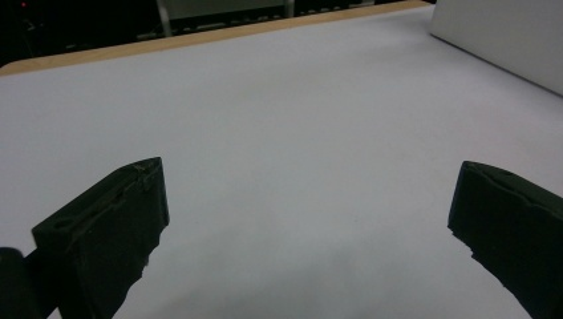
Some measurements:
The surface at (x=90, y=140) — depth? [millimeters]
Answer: About 249 millimeters.
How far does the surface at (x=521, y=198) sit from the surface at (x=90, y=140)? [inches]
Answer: About 11.4 inches.
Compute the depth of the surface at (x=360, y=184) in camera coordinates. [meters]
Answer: About 0.222 meters.
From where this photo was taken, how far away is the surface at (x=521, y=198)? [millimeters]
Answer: About 69 millimeters.
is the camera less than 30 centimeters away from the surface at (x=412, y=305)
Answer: Yes.
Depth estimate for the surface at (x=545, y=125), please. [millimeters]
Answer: About 284 millimeters.
